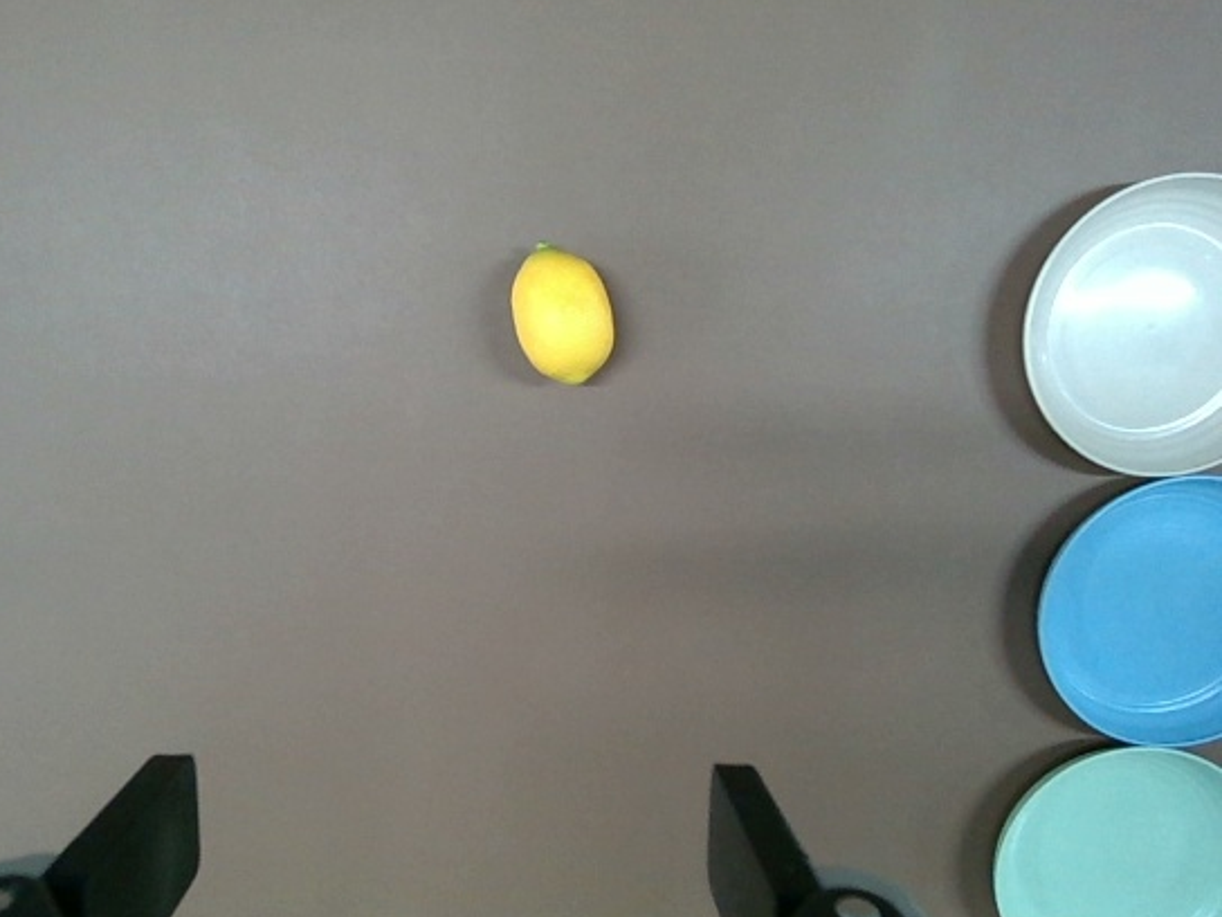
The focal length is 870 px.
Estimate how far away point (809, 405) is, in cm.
61.0
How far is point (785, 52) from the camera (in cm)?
57.3
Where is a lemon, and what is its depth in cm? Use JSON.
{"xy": [560, 297], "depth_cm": 54.5}
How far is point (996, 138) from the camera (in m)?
0.58
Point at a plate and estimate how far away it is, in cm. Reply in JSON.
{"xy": [1124, 309], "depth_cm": 58.4}
